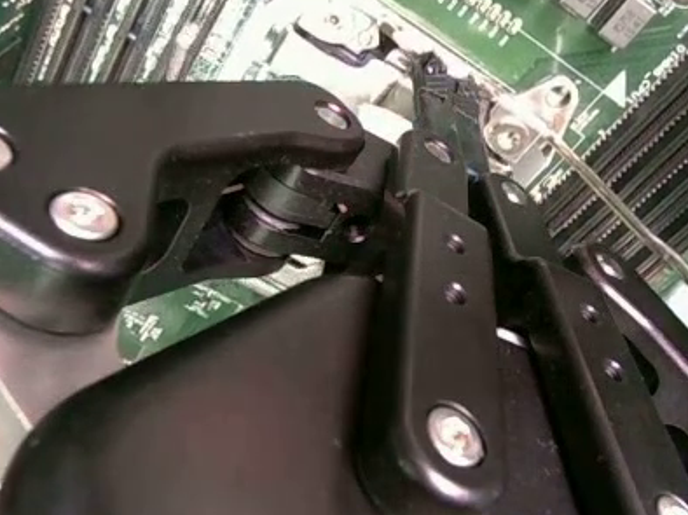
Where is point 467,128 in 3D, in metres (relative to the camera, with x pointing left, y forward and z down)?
(-0.026, 0.144, -0.027)

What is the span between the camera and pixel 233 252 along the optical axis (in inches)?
4.60

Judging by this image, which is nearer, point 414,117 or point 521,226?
point 521,226

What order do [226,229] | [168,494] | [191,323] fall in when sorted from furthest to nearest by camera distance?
1. [191,323]
2. [226,229]
3. [168,494]

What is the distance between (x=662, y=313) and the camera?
0.389 ft

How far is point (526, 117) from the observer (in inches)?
5.99

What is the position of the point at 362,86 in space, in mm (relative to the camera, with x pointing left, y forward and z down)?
(-4, 150, -37)

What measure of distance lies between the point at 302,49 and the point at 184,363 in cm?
9.3

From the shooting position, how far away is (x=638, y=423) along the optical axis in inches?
3.32

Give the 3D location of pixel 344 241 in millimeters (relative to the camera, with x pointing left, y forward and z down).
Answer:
(0, 123, -3)

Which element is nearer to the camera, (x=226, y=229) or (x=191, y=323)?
(x=226, y=229)

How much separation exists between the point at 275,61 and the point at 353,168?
40 mm

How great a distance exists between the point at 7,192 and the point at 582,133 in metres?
0.13

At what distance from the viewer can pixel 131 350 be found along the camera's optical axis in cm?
21.8

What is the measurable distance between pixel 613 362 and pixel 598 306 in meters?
0.01

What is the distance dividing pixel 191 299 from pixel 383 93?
0.09 meters

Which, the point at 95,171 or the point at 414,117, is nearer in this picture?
the point at 95,171

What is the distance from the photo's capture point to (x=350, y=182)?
0.395 ft

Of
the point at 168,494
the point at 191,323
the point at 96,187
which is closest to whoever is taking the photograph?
the point at 168,494

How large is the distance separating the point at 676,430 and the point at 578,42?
8.3cm

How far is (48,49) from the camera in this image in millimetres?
155

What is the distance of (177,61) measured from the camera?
6.12 inches

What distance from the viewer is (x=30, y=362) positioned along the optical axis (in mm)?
74
